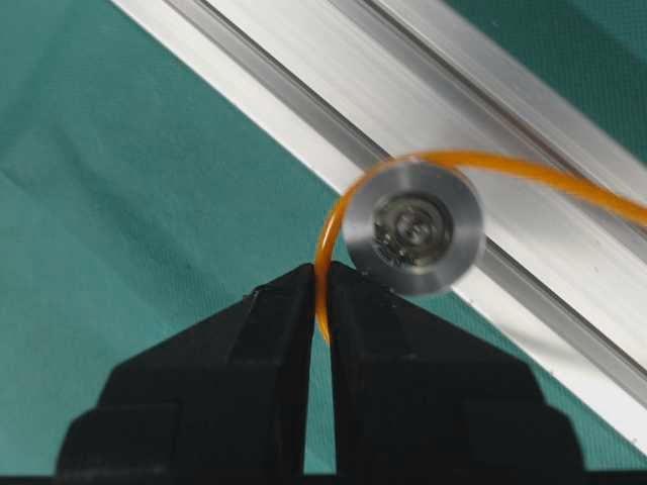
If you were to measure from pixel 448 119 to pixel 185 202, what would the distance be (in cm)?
10.3

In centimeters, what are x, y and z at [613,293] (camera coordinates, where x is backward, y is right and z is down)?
(-18.2, 8.2, 1.2)

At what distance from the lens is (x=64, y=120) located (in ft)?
0.793

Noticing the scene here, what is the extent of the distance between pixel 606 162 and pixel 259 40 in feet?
0.331

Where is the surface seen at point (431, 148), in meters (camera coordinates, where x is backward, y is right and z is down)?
(-0.183, 0.031, -0.029)

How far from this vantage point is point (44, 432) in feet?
0.917

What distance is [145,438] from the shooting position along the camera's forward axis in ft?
0.226

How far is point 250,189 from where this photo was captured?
0.230 m

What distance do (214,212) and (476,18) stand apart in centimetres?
10.9

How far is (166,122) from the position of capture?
23.2 centimetres

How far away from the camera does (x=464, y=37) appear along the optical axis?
0.574 ft

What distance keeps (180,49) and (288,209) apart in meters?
0.066

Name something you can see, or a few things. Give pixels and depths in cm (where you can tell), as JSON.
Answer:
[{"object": "rubber", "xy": [325, 265]}, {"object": "aluminium rail", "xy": [404, 111], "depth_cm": 18.2}]

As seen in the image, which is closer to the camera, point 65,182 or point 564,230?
point 564,230

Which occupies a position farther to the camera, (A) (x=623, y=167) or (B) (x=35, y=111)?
(B) (x=35, y=111)

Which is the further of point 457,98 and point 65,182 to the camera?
point 65,182

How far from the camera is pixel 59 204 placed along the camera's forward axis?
251 mm

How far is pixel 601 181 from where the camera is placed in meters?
0.178
